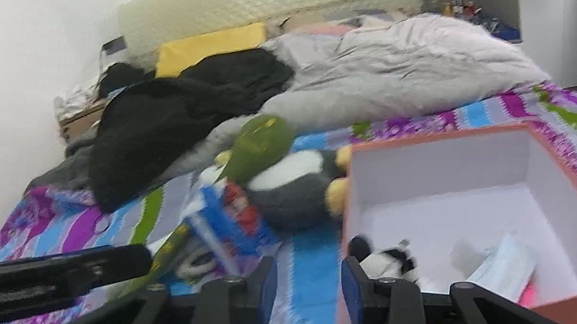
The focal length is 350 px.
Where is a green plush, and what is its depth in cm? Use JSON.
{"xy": [264, 140], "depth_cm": 57.2}
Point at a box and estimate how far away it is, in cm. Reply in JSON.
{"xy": [434, 190], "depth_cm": 57.6}
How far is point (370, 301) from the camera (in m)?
0.093
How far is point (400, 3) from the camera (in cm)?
184.8
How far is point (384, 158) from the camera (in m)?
0.554
